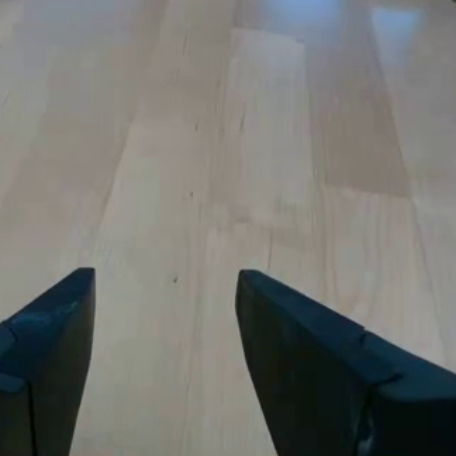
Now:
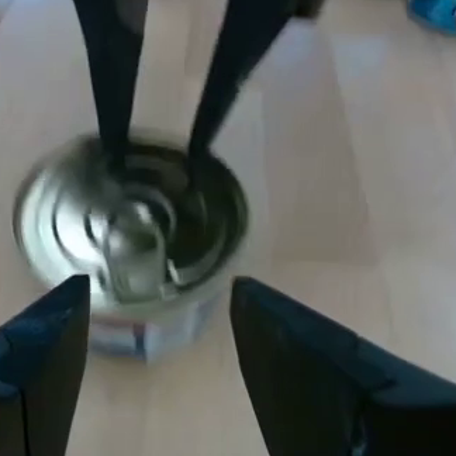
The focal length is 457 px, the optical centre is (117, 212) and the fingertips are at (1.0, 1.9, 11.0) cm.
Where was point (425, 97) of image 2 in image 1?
out of view
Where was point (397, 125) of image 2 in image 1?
[431, 86]
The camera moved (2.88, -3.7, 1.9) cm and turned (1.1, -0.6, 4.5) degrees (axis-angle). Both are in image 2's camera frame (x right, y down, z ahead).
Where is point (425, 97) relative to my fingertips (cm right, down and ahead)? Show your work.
Same point in image 1: out of view, so can't triangulate
Depth by eye ~ 26.3 cm
Right of the camera ~ 17.9 cm
Down from the camera ~ -6.7 cm
From the fingertips = (right, down, depth) - fingertips = (17.9, -6.7, 26.3) - (1.0, 1.9, 11.0) = (16.9, -8.6, 15.3) cm
Is that point where the fingertips would close? no
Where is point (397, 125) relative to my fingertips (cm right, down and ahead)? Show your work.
Same point in image 1: (431, 86)
Lens distortion: small
Without the rotation = (431, 86) rotated by (-1.1, 0.6, -4.5) degrees = (426, 70)
Parallax in y = 70 - 125 = -55 px
Pixels from centre = 70 - 212 = -142 px
Depth = (focal length * move down - pixels from centre * move ahead) / parallax = (457 * (-3.7) - (-142) * 1.9) / (-55) = (-1690.9 - (-269.8)) / (-55) = -1421.1 / (-55) = 25.8 cm
Right of the camera ~ 16.0 cm
Down from the camera ~ -4.9 cm
From the fingertips = (right, down, depth) - fingertips = (16.0, -4.9, 25.8) - (1.0, 1.9, 11.0) = (15.0, -6.8, 14.8) cm
Is that point where the fingertips would close? no
